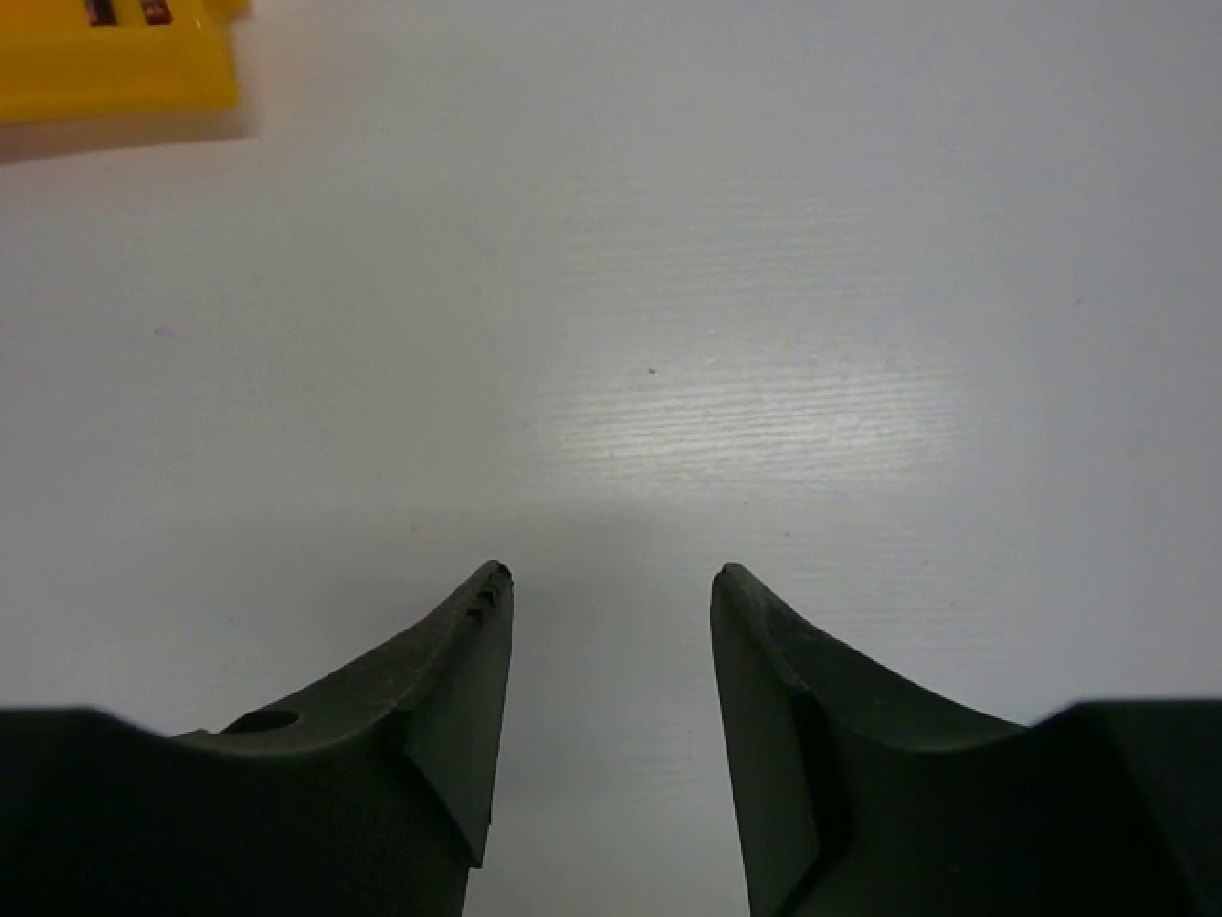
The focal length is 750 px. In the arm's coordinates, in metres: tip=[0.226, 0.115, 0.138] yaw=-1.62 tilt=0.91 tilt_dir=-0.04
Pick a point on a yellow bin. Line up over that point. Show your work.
Yellow bin: at (79, 58)
Where the gripper would land: (617, 547)
Gap right in the picture ≈ -0.191 m
Gap up in the picture ≈ 0.178 m
Picture right, in the arm's axes = (cos(yaw), sin(yaw)) = (cos(-1.62), sin(-1.62)) = (-0.049, -0.999)
Picture up, in the arm's axes = (-sin(yaw), cos(yaw)) = (0.999, -0.049)
Move = gap right * picture right + gap up * picture up = -0.191 * (-0.049, -0.999) + 0.178 * (0.999, -0.049) = (0.187, 0.182) m
Target = tip + move = (0.226, 0.115) + (0.187, 0.182) = (0.413, 0.297) m
Distance to move = sqrt(0.187^2 + 0.182^2) = 0.261 m
Lined up before moving (within 0.02 m)? 0.261 >= 0.02, so no
